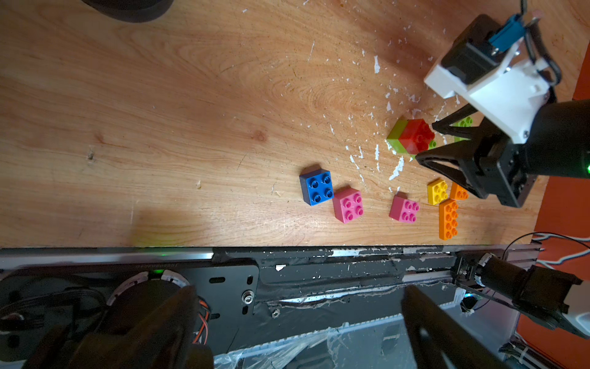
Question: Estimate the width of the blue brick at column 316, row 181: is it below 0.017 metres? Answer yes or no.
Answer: no

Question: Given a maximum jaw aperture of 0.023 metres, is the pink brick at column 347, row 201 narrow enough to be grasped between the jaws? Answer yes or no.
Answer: no

